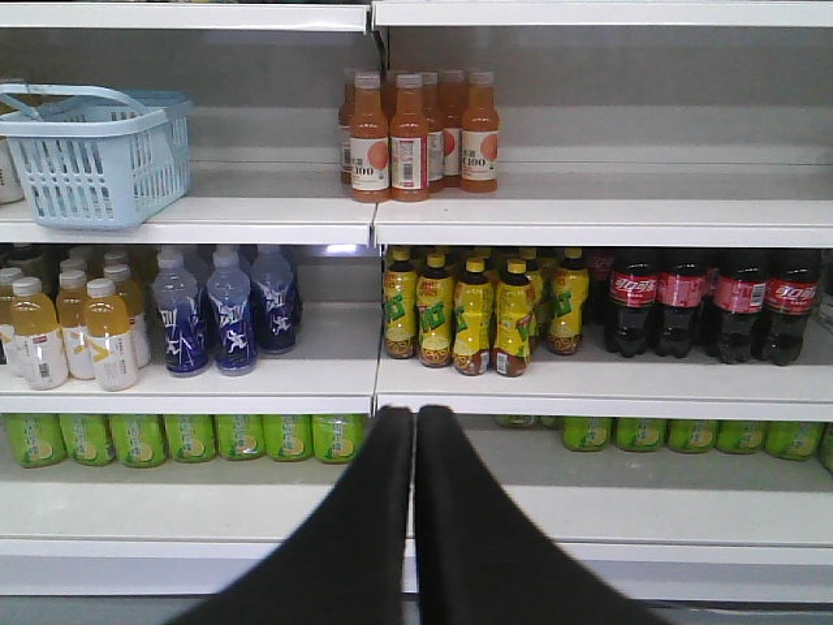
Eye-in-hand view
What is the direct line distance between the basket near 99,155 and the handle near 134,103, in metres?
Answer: Estimated: 0.087 metres.
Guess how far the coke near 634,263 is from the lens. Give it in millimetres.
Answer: That's 1122 millimetres.
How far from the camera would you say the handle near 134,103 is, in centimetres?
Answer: It's roughly 88.0 centimetres from the lens.
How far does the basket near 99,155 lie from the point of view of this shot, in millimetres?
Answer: The basket near 99,155 sits about 856 millimetres away.
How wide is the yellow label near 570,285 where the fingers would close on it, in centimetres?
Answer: Maybe 5.5 centimetres.
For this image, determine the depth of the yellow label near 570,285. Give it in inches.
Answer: The camera is 44.5 inches from the yellow label near 570,285.
